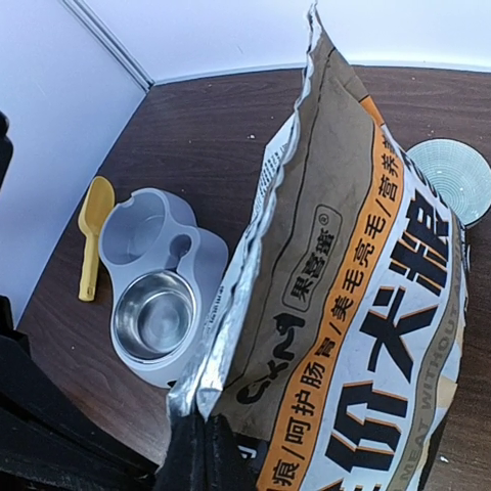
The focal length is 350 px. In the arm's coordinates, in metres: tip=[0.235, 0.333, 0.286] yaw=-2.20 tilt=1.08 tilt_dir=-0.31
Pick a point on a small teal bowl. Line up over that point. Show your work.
Small teal bowl: pixel (452, 166)
Where the gripper would land: (251, 430)
Offset right in the picture ≈ 0.187 m
Offset up in the picture ≈ 0.233 m
Picture right, in the arm's axes = (cos(yaw), sin(yaw)) = (cos(-2.20), sin(-2.20)) = (-0.589, -0.808)
Picture up, in the arm's axes = (-sin(yaw), cos(yaw)) = (0.808, -0.589)
Move = offset right × picture right + offset up × picture up = 0.187 × (-0.589, -0.808) + 0.233 × (0.808, -0.589) = (0.078, -0.288) m
New position = tip + move = (0.235, 0.333) + (0.078, -0.288) = (0.313, 0.045) m
Length of the move = √(0.078² + (-0.288)²) = 0.298 m
Lined up to begin with (within 0.02 m)? 0.298 ≥ 0.02, so no
